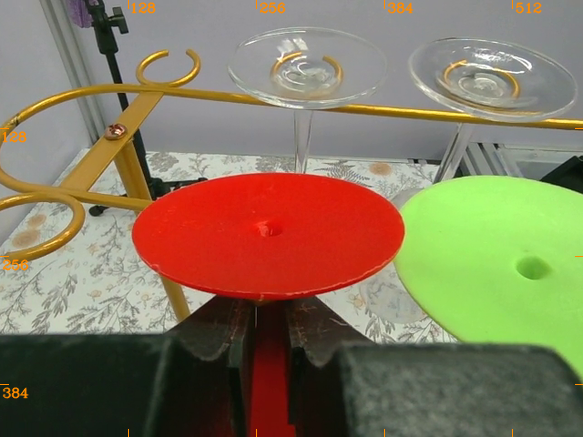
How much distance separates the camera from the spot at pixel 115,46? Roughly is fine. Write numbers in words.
Four hundred thirty-one millimetres.

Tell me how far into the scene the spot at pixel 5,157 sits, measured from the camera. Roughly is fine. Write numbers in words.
Five hundred seventy-one millimetres.

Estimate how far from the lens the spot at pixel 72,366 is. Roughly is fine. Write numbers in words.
Thirty-two millimetres.

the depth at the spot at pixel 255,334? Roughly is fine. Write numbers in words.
One hundred three millimetres.

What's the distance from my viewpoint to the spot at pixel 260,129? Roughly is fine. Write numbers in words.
Seven hundred eighty-four millimetres.

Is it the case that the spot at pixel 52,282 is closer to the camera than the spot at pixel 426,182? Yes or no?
Yes.

